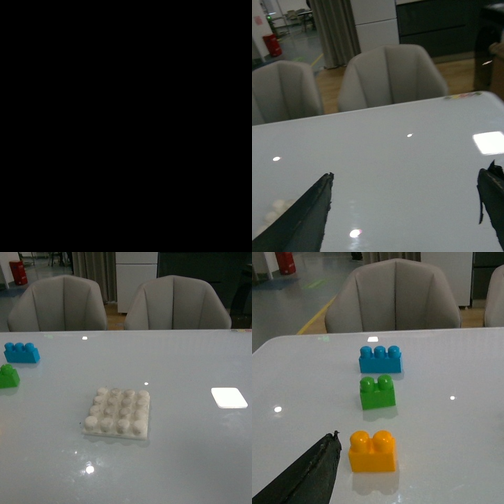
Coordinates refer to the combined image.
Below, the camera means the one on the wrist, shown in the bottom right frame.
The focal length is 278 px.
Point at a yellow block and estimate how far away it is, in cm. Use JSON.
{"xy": [373, 452], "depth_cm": 37.6}
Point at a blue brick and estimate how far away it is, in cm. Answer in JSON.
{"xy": [381, 359], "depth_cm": 61.7}
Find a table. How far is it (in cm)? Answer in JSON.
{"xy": [474, 373], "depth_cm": 63.3}
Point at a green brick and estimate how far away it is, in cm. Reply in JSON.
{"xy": [378, 393], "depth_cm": 51.1}
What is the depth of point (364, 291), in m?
0.97
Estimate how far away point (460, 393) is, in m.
0.57
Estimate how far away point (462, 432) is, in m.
0.47
